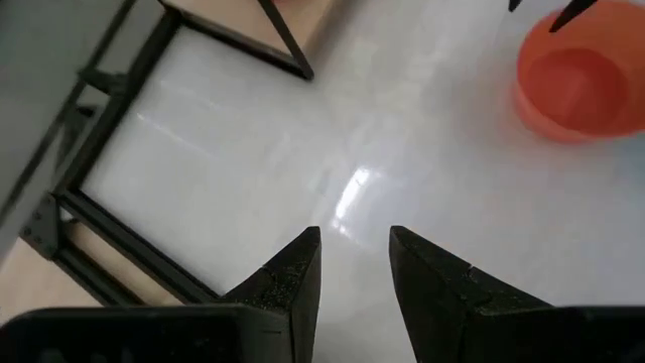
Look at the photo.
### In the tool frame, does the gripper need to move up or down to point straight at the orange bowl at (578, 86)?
up

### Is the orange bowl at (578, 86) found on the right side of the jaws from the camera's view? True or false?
true

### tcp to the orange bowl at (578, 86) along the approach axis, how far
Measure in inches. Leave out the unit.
8.4

